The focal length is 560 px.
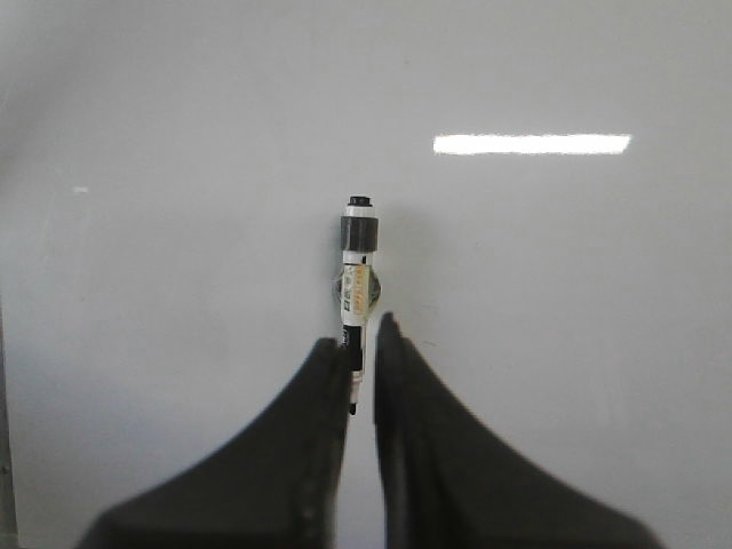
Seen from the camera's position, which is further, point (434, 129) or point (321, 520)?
point (434, 129)

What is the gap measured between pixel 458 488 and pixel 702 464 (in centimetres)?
40.5

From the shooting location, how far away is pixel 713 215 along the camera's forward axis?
35.9 centimetres

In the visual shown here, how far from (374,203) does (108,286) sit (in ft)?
0.624

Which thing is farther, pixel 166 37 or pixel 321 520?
pixel 166 37

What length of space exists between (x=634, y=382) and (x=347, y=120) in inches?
10.13

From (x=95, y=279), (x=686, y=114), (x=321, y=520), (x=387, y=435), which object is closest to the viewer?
(x=321, y=520)

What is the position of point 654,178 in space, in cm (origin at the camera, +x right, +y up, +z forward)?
(18.2, 4.4, 35.7)

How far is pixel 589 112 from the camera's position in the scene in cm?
35.4

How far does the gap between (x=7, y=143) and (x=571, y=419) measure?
42.0cm

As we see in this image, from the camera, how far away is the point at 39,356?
0.398m

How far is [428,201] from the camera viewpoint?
36.5cm

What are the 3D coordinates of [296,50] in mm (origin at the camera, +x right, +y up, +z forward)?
(-45, 126, 357)

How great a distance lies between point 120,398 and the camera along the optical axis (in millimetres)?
403

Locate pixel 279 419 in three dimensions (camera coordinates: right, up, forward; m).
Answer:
(-0.013, -0.026, 0.085)

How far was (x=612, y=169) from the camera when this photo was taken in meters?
0.358

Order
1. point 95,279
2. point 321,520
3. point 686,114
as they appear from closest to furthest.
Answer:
point 321,520 < point 686,114 < point 95,279

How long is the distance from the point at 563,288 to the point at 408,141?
140 mm

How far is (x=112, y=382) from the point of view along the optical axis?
400 mm

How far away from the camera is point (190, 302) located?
0.383 m

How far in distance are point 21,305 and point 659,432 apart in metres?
0.444

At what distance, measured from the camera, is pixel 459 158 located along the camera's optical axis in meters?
0.361
